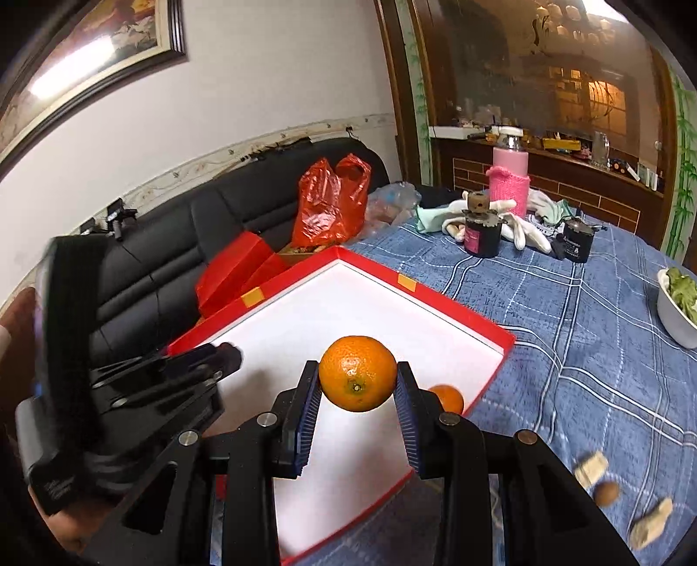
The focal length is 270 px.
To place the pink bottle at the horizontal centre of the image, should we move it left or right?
left
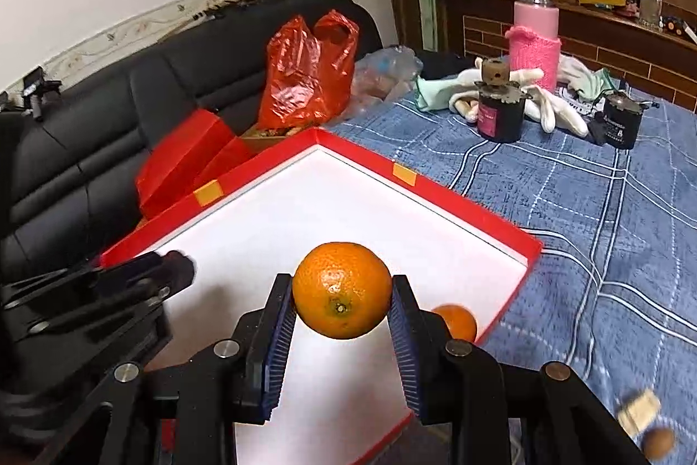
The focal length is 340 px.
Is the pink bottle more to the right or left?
right
